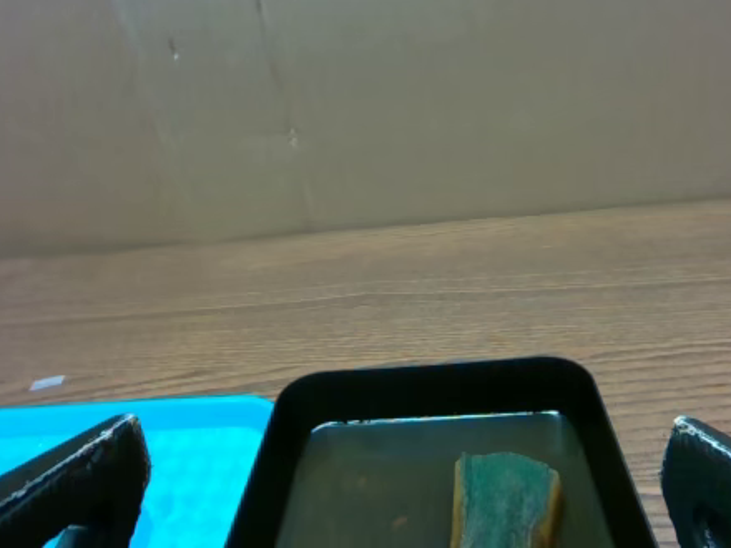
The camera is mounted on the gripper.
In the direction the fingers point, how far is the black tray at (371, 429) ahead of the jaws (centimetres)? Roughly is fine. 19 centimetres
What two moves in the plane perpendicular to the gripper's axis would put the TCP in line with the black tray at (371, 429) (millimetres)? 21 millimetres to the left / 179 millimetres down
